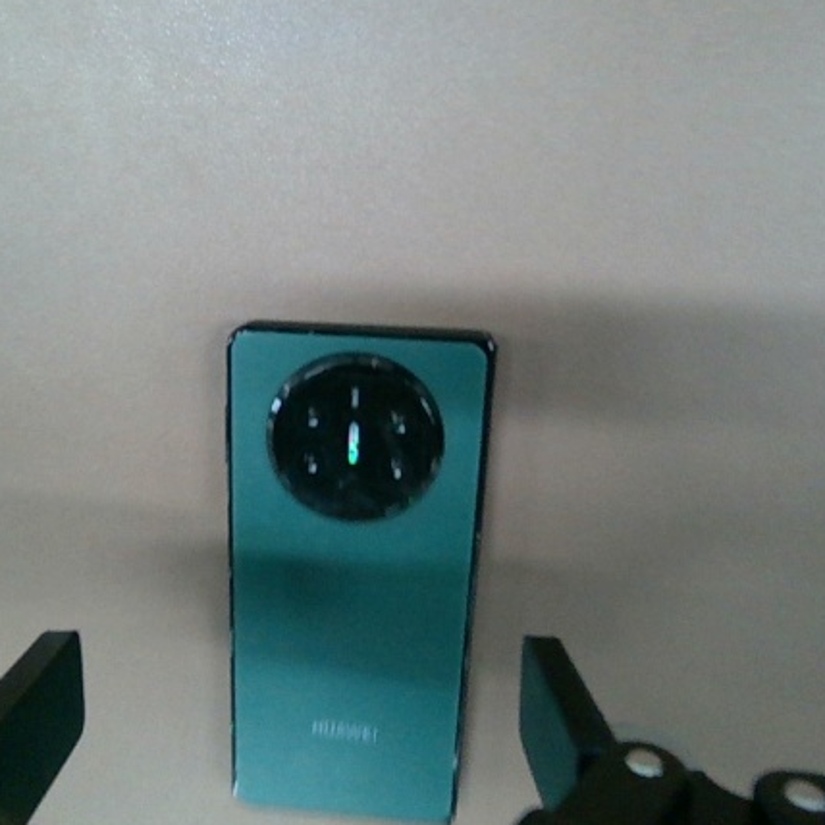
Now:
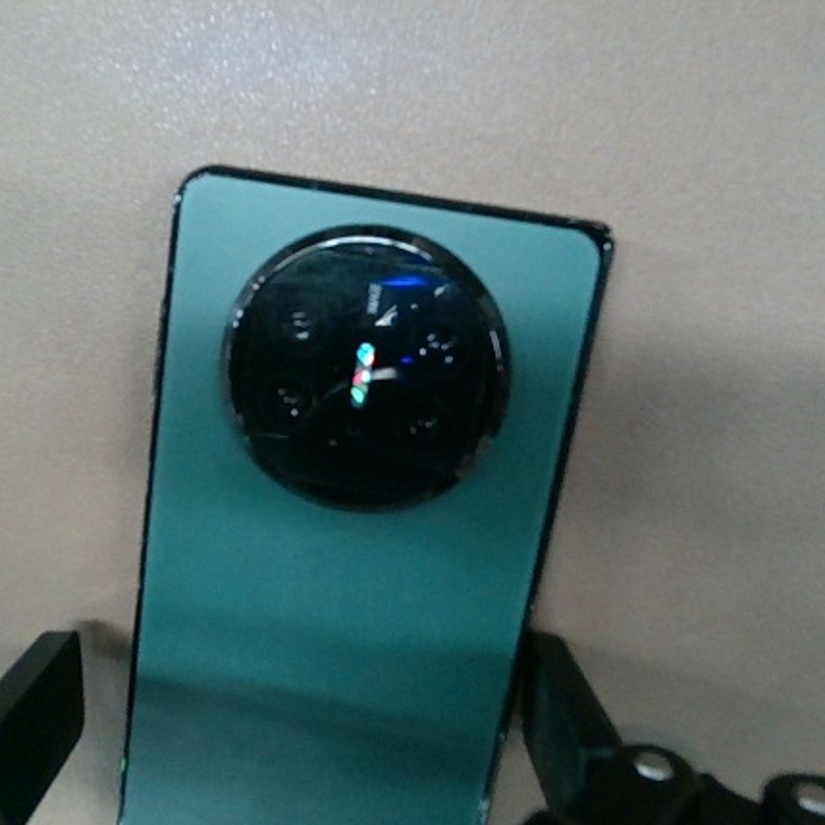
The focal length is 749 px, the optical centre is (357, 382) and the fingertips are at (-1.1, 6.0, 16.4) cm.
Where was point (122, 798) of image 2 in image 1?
[233, 715]
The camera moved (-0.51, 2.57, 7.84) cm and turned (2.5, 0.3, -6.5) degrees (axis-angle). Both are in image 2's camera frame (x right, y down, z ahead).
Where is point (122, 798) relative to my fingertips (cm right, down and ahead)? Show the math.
In image 1: (233, 715)
Lens distortion: small
Corrected for the turn = (233, 715) rotated by (-2.5, -0.3, 6.5) degrees = (187, 738)
Parallax in x = 187 − 122 = 65 px
Pixels from centre = 187 − 357 = -170 px
Depth = (focal length × move right − pixels from centre × move ahead) ÷ parallax = (749 × (-0.51) − (-170) × 7.84) ÷ 65 = (-381.99 − (-1332.8)) ÷ 65 = 950.81 ÷ 65 = 14.6 cm
Right of the camera = (x − centre x) × depth ÷ focal length = (122 − 357) × 14.6 ÷ 749 = -4.6 cm
Down from the camera = (y − centre y) × depth ÷ focal length = (798 − 382) × 14.6 ÷ 749 = 8.1 cm
Offset = (right, down, depth) − fingertips = (-4.6, 8.1, 14.6) − (-1.1, 6.0, 16.4) = (-3.5, 2.1, -1.8) cm
Would closing now pinch that exact spot? no
